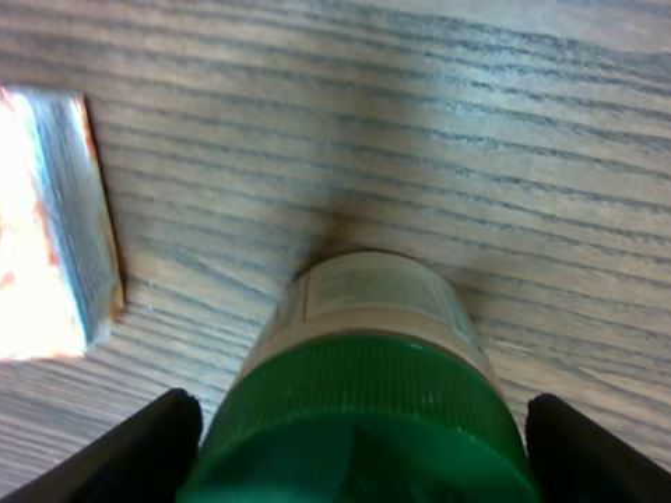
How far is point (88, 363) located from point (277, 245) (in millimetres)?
83

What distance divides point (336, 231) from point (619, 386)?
11.3cm

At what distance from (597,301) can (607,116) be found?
59 millimetres

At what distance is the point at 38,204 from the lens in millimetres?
125

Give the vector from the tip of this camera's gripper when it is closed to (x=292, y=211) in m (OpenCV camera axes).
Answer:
(-0.021, -0.047, 0.051)

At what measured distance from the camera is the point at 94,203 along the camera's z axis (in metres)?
0.14

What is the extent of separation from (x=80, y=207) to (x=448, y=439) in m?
0.12

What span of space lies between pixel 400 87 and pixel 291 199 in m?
0.05

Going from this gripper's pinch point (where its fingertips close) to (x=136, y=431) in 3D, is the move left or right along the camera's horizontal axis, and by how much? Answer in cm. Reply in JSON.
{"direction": "left", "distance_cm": 4.0}

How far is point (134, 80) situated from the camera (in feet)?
0.46

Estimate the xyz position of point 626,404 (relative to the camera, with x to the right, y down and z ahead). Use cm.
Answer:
(10.4, 5.4, 15.2)

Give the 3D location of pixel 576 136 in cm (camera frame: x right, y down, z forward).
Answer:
(7.3, -3.5, 13.0)

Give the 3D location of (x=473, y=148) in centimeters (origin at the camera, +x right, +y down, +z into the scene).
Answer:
(4.2, -3.1, 13.4)

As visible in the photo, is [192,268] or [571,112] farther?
[192,268]

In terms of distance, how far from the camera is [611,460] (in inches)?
2.49

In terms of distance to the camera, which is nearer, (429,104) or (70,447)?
(429,104)

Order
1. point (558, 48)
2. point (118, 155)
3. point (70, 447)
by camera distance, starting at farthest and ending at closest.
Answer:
point (70, 447) → point (118, 155) → point (558, 48)

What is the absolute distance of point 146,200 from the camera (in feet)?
0.49

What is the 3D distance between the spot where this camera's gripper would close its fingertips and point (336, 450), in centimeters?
3.0

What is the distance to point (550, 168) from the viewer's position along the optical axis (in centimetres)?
13.3

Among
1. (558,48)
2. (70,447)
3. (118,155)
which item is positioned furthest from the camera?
(70,447)

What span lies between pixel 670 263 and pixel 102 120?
0.18 metres

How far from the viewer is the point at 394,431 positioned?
0.217 feet

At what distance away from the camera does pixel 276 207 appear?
0.478 ft

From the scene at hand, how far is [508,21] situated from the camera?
124mm

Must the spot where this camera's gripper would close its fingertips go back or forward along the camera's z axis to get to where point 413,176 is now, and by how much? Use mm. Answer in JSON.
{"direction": "forward", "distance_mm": 44}
